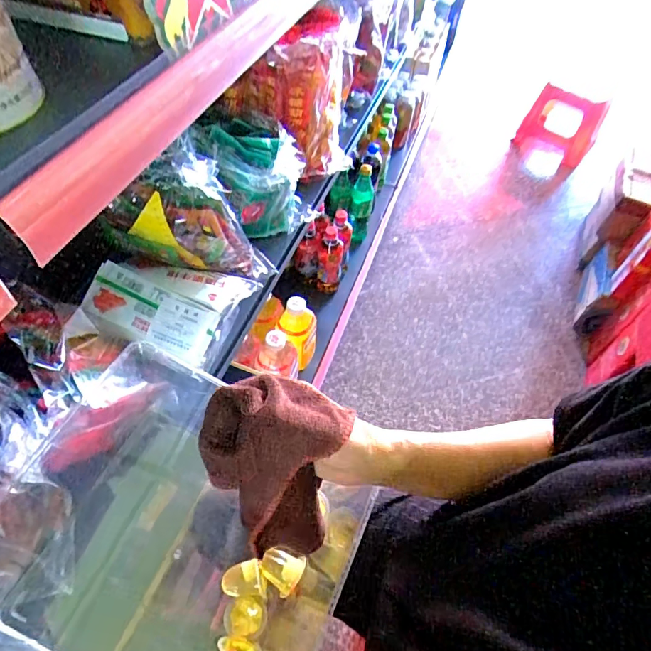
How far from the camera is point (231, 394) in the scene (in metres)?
0.32

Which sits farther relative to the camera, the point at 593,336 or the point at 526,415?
the point at 593,336

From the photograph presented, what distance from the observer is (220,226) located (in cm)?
62.0

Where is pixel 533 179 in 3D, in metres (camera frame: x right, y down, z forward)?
(0.972, -0.683, 2.124)

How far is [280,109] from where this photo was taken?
29.86 inches

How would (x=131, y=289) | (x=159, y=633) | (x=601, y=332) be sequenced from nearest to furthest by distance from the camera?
(x=159, y=633) → (x=131, y=289) → (x=601, y=332)

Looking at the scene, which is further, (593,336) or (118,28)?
(593,336)

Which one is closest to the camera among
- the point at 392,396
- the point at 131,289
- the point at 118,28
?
the point at 118,28

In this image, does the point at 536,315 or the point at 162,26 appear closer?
the point at 162,26

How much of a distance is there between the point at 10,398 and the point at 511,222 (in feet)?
6.03

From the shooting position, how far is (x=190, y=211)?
58.7cm

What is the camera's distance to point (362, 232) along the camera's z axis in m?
1.45

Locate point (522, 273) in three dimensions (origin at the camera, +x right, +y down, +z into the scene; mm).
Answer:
(713, -187, 1647)

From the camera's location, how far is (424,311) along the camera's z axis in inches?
57.44

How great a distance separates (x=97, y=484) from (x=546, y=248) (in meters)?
1.74

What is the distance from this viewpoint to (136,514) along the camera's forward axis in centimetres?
54.8

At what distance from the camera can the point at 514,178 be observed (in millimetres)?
2098

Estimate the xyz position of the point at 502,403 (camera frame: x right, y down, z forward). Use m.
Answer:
(0.492, 0.216, 1.260)

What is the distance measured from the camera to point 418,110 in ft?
5.68

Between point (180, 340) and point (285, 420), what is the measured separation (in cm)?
35.0

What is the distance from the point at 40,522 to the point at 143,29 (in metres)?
0.50

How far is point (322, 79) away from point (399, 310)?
0.82m

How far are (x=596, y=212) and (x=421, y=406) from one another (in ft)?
4.24
